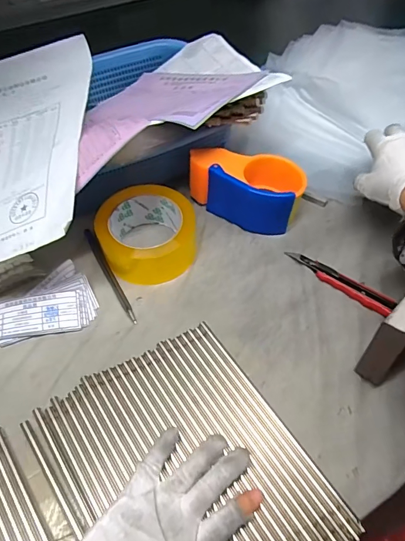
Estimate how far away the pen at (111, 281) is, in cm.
42.9
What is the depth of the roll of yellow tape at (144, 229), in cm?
42.2
